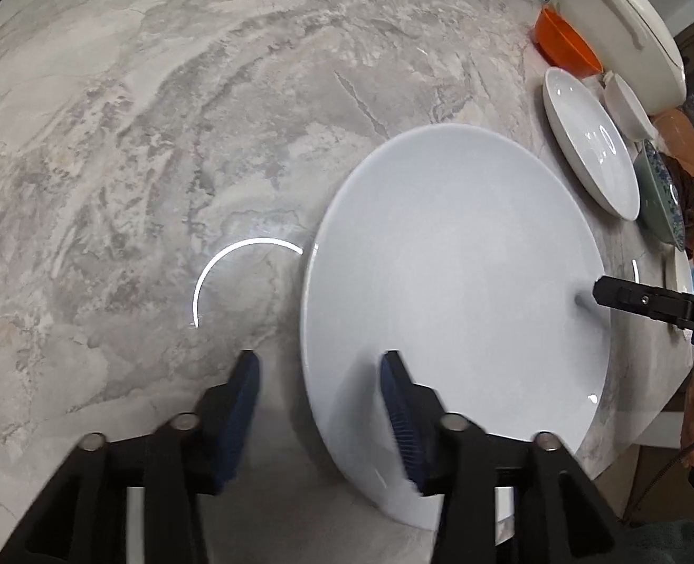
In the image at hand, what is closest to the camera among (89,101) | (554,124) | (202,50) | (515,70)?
(89,101)

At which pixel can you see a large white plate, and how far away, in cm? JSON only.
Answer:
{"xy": [455, 308], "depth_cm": 16.0}

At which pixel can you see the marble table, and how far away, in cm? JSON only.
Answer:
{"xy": [117, 150], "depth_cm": 12.9}

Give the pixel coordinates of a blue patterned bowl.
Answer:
(661, 198)

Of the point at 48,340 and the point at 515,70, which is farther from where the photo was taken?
the point at 515,70

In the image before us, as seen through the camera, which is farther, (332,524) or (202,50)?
(202,50)

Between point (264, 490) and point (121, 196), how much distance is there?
0.156 metres

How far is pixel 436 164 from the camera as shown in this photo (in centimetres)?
15.5

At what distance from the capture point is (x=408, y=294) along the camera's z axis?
150 millimetres

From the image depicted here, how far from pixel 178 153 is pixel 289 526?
0.193 meters

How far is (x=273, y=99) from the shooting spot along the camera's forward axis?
0.523 ft

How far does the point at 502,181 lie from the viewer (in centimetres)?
17.1

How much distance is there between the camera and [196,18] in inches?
6.09

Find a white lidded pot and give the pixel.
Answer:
(618, 28)

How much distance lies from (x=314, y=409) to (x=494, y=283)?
11.7 cm

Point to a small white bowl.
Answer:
(624, 103)

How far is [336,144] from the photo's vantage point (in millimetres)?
166

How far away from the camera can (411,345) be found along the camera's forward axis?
14.8 cm

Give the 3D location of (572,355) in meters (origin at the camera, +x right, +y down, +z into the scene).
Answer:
(0.154, 0.050, 0.180)

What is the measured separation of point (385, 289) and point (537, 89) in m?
0.292

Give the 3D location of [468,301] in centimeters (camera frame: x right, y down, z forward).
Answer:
(6.4, 1.0, 16.3)

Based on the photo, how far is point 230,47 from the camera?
158 mm

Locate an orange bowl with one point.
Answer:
(566, 45)
